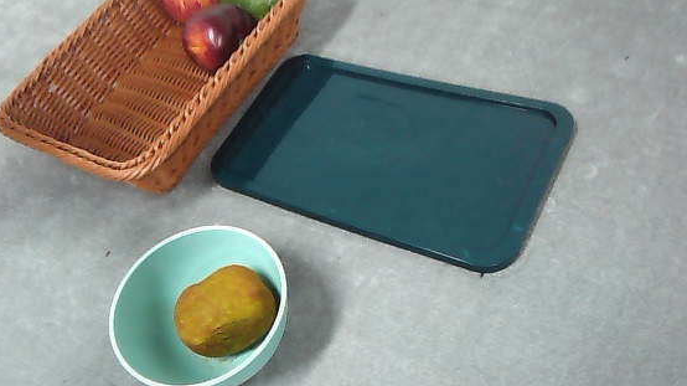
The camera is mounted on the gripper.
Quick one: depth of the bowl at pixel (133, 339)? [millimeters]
375 mm

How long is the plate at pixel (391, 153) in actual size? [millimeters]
268 mm

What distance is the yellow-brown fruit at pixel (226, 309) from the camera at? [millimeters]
365 mm

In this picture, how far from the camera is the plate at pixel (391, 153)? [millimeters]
455 mm

